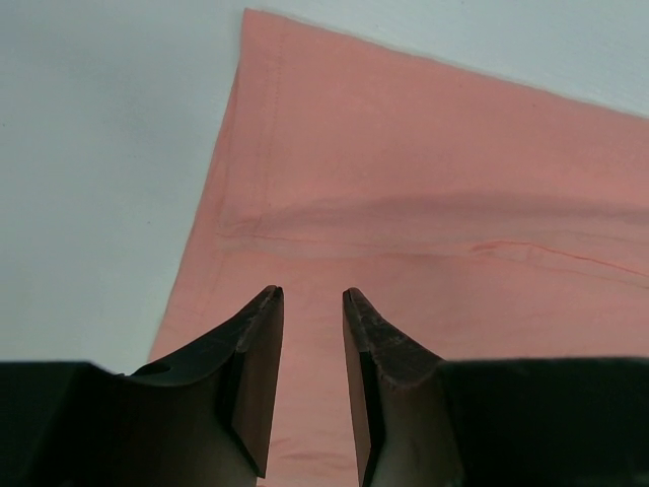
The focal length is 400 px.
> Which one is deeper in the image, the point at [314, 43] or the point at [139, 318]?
the point at [139, 318]
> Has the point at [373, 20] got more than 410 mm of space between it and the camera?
no
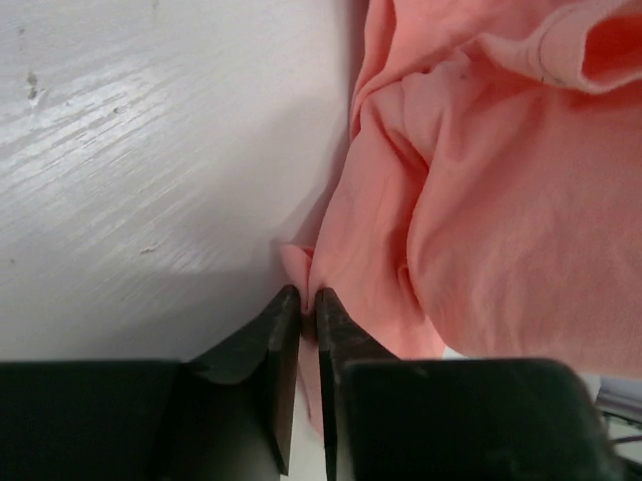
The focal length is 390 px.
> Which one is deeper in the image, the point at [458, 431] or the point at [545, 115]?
the point at [545, 115]
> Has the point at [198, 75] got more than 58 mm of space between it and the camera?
yes
